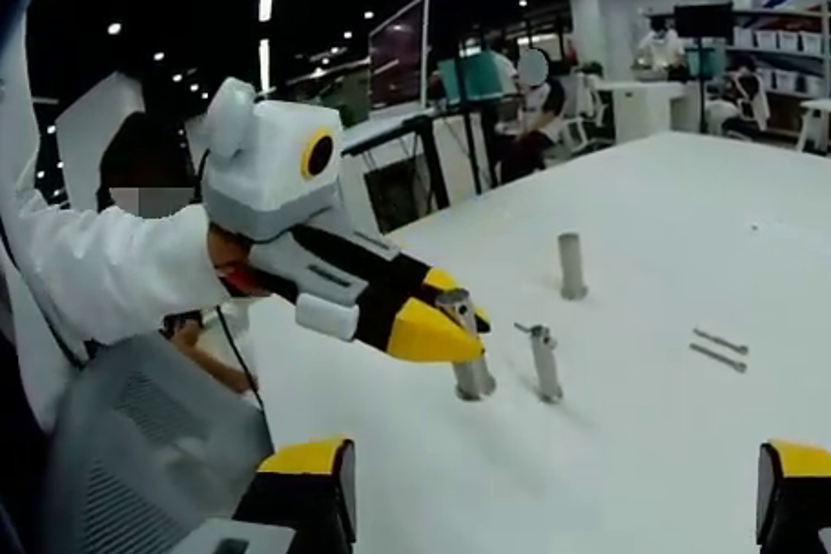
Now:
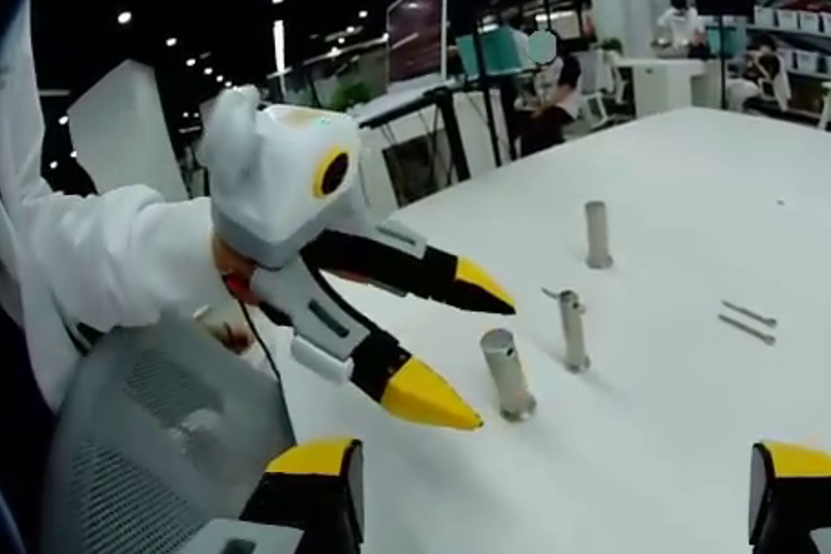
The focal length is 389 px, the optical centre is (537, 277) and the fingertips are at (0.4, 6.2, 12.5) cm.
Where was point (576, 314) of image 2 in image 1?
[547, 349]
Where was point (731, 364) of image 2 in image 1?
[703, 392]
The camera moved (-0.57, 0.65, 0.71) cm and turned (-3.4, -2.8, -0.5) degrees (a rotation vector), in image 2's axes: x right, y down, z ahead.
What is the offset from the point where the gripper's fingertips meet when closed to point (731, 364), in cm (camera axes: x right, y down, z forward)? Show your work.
Match in image 1: (703, 392)
Lens distortion: too large to triangulate
Depth by eye ≈ 24.7 cm
Right of the camera ≈ 13.8 cm
Down from the camera ≈ 6.2 cm
Offset = (right, down, depth) − fingertips = (13.8, 6.2, 24.7) − (0.4, 6.2, 12.5) = (13.4, 0.0, 12.2) cm
Would closing now pinch that exact spot? no
